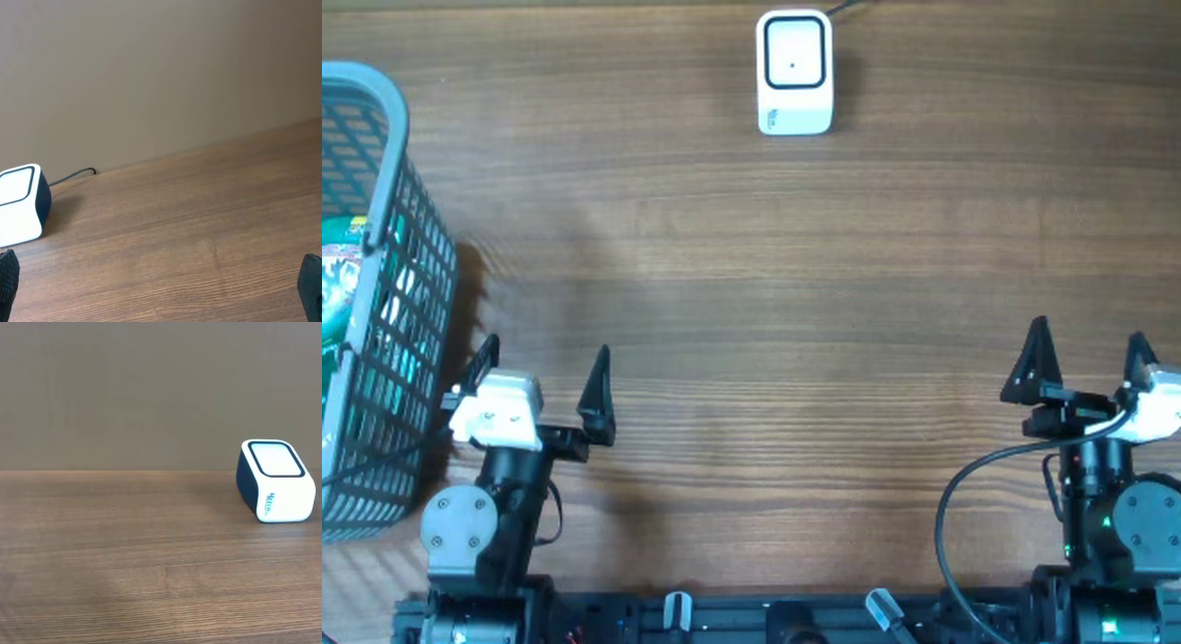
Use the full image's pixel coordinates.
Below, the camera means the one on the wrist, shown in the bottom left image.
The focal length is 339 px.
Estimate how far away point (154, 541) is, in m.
0.432
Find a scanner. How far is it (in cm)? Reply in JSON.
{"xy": [276, 479], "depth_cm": 47.5}
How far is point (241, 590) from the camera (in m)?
0.364
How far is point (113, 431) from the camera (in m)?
0.586
